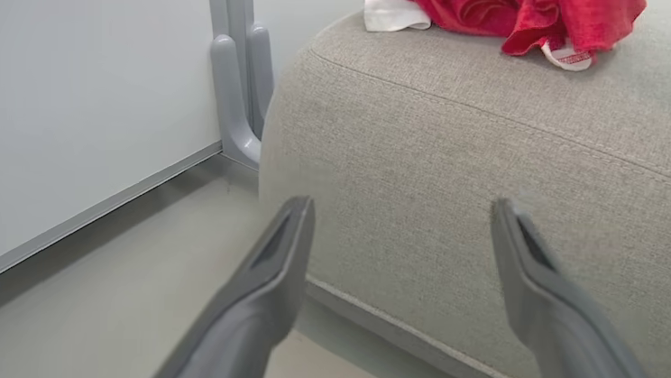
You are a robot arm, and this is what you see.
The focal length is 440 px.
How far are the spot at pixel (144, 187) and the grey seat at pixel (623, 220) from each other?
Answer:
About 565 mm.
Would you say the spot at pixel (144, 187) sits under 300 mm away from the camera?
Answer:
No.
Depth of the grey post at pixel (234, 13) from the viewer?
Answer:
About 627 mm.
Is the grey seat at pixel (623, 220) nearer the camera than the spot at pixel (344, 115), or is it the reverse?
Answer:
The grey seat at pixel (623, 220).
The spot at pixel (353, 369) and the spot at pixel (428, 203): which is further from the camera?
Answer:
The spot at pixel (353, 369).
